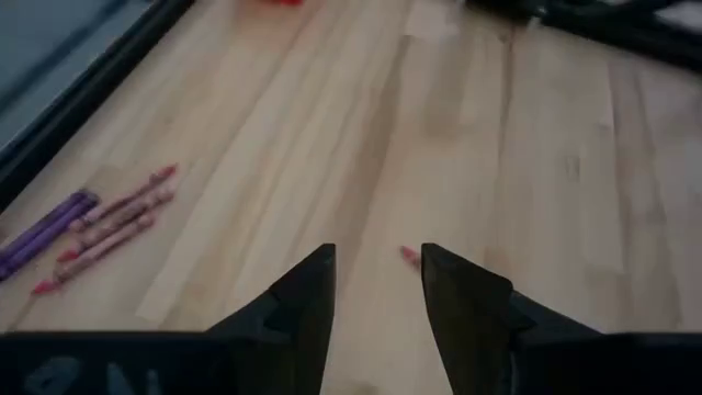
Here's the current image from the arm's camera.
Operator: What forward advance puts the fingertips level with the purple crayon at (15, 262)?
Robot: Roughly 12.8 centimeters
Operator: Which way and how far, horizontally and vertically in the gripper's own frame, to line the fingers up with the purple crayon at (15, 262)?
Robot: Left by 25.7 centimeters, down by 7.5 centimeters
